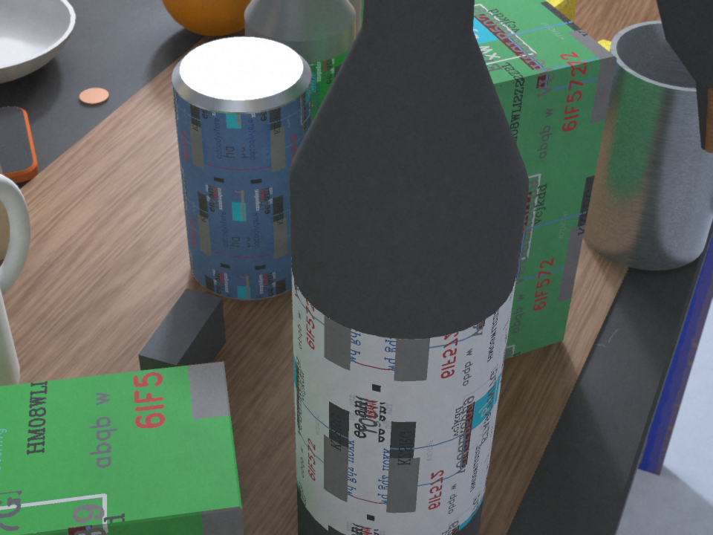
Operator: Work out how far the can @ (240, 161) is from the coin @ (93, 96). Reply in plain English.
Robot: I get 24.9 cm.
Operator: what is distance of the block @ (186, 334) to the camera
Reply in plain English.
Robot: I'd say 52.6 cm.
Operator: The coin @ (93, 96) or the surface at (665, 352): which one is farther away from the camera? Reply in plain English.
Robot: I think the coin @ (93, 96).
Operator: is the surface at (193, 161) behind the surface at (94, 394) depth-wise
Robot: Yes
